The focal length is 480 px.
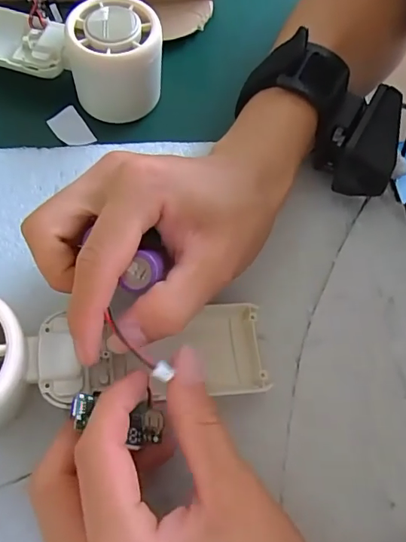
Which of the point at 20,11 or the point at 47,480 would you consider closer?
the point at 47,480

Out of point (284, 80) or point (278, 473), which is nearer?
point (278, 473)

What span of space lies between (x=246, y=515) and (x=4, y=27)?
1.033 feet

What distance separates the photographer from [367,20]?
279 mm

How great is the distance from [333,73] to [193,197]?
13.0 cm

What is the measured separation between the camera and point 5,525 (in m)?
0.21

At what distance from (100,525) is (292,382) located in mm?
127

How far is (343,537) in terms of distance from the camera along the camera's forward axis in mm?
223

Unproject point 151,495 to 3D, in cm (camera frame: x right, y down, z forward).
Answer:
(-2.4, 10.1, 22.3)

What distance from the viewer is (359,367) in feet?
0.83

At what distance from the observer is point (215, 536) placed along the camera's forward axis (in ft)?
0.52

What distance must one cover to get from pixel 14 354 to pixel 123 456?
5.9 cm

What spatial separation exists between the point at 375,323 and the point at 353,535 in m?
0.10

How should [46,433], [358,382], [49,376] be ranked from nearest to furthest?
[49,376] → [46,433] → [358,382]

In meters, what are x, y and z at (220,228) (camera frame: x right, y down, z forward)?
(0.007, -0.018, 0.201)

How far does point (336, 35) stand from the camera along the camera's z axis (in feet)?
0.91

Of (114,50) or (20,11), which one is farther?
(20,11)

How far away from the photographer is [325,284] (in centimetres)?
27.0

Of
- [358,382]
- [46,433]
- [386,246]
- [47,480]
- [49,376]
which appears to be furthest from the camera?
[386,246]

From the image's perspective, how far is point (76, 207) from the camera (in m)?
0.20

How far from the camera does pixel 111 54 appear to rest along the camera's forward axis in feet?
0.84

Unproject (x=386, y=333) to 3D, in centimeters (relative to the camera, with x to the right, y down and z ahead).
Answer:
(9.5, 3.2, 26.0)

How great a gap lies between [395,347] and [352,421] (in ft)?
0.15
